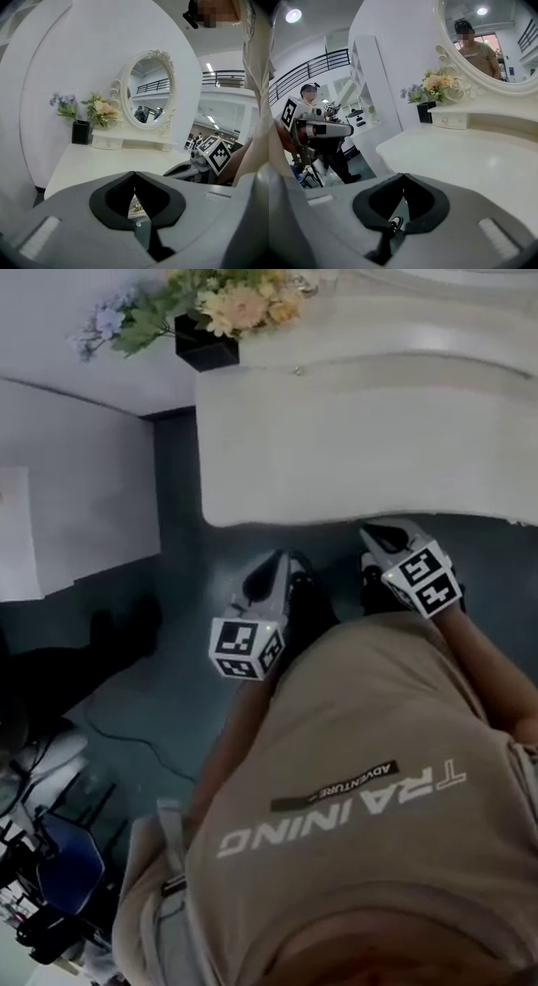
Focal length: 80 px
Q: Identify whichever of the spot at (197, 173) and the spot at (146, 104) lies farther from the camera.
A: spot at (146, 104)
Q: How far does the camera sit from the spot at (141, 130), in metres? No need to be exact. Digits only.
A: 0.64
Q: the camera and the spot at (78, 126) less than 0.27 metres apart? (Y/N)
A: N
Q: Quick one: depth of the spot at (131, 165), in metres? No need to be exact. Digits only.
A: 0.37
Q: whether the spot at (80, 119) is farther from the viewer than the spot at (169, 88)
(Y/N)
A: N
Q: Straight-line distance, the spot at (197, 173) to the spot at (146, 104), in metres? No need to be exact. Digits only.
A: 0.61
